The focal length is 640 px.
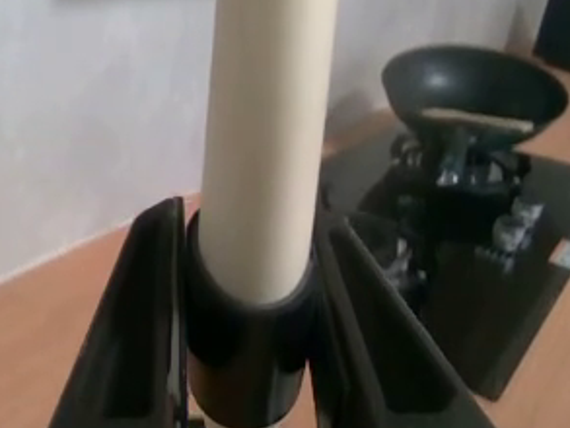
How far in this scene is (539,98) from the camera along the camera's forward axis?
100.8cm

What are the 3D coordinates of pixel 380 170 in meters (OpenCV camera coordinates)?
(0.134, -0.063, 0.960)

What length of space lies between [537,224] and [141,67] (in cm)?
54.7

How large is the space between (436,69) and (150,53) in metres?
0.496

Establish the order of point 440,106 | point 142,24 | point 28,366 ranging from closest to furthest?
point 28,366
point 142,24
point 440,106

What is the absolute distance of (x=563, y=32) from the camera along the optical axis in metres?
1.624

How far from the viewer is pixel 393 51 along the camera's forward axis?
1.178m

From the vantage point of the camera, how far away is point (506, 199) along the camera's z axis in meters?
0.871

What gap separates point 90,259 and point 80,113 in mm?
170

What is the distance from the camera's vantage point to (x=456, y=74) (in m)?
1.064

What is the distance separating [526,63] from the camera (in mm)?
1043

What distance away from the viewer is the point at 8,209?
2.129ft

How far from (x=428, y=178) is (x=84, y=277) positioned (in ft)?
1.572

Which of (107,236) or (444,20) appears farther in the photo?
(444,20)

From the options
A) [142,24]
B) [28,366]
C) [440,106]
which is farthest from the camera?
[440,106]

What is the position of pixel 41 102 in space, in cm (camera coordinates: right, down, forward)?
(-25.6, -11.9, 64.2)

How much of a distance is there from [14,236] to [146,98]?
241 millimetres

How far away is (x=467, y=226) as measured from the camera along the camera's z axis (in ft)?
2.738

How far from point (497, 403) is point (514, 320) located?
5.40 inches

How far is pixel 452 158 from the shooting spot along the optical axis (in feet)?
2.699

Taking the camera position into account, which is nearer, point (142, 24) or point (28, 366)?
point (28, 366)

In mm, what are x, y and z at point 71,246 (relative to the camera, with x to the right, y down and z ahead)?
(-263, 39, 746)

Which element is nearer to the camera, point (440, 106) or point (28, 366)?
point (28, 366)
